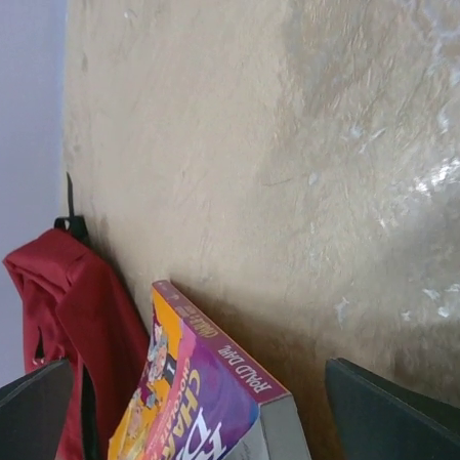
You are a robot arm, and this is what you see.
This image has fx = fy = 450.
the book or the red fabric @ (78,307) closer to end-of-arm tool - The book.
